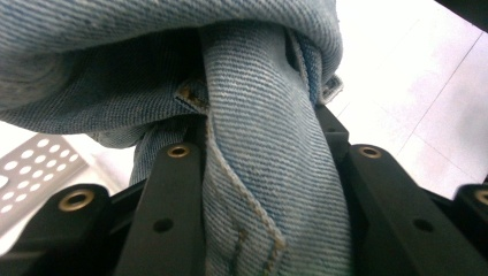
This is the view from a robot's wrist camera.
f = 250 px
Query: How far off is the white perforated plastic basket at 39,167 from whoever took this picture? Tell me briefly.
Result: Depth: 26.0 centimetres.
